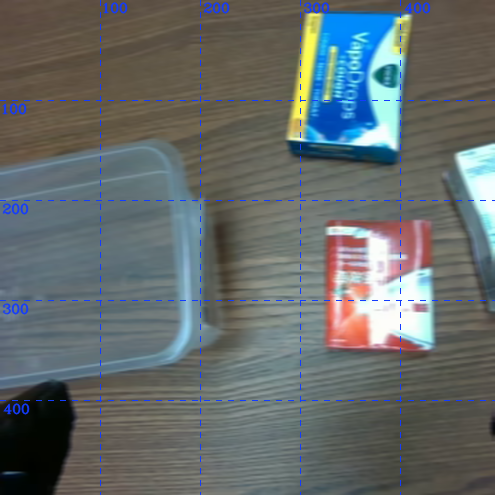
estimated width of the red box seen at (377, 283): 6.8 cm
